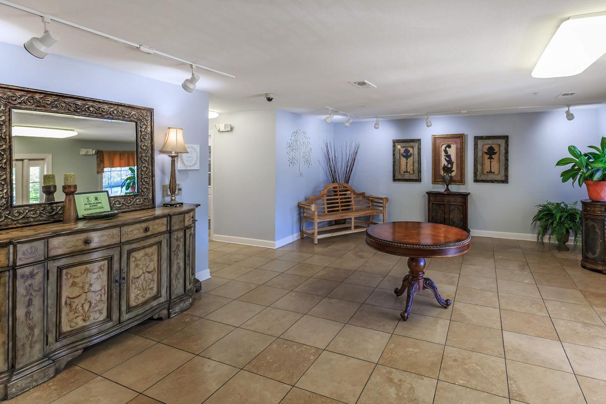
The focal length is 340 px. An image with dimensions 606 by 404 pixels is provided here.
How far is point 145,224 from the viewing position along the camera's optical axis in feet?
9.37

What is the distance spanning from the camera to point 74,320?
2.38 m

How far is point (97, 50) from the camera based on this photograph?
2.71 metres

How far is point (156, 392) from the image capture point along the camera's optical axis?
2.08 metres

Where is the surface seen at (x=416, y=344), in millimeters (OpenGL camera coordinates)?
(883, -1102, -2637)

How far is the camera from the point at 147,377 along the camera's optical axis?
224 centimetres

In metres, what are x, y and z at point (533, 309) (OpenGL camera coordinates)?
(2.20, -1.03, -3.25)

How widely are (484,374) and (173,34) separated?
3.16 m

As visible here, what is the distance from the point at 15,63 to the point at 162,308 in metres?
2.22

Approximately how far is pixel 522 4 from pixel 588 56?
1.03m

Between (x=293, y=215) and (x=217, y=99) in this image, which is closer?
(x=217, y=99)

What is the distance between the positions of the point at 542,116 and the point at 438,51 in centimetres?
445

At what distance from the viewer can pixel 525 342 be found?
2.65 metres

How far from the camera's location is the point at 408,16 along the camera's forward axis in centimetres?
216

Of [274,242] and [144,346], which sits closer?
[144,346]

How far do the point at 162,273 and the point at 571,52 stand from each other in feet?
12.3

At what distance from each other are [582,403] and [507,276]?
8.07ft

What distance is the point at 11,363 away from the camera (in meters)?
2.06

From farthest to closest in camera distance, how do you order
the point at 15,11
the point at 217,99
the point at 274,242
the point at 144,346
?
the point at 274,242
the point at 217,99
the point at 144,346
the point at 15,11

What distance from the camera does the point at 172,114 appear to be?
381 centimetres

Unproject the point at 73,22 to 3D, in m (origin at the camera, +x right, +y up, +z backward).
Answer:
(-1.51, 1.18, -2.24)

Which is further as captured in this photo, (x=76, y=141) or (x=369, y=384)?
(x=76, y=141)

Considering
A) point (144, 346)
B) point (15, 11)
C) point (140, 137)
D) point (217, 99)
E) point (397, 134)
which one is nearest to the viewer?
point (15, 11)
